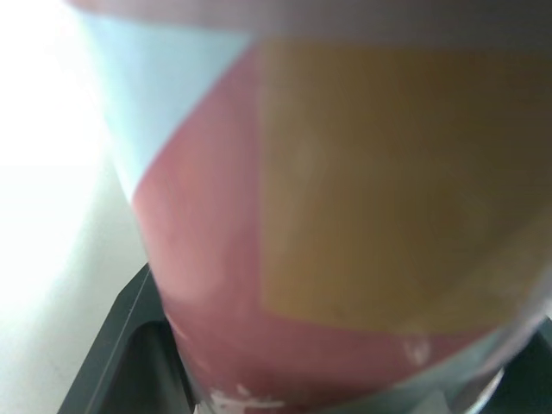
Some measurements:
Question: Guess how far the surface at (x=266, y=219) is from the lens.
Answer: 11cm or so.

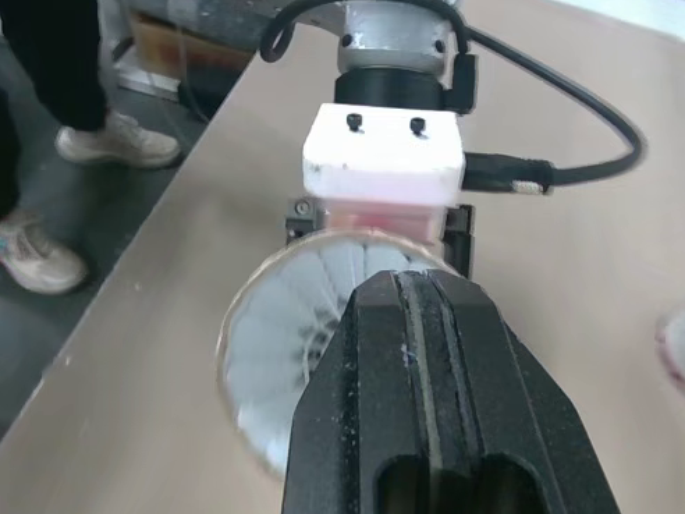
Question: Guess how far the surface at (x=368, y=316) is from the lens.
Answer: 7cm or so.

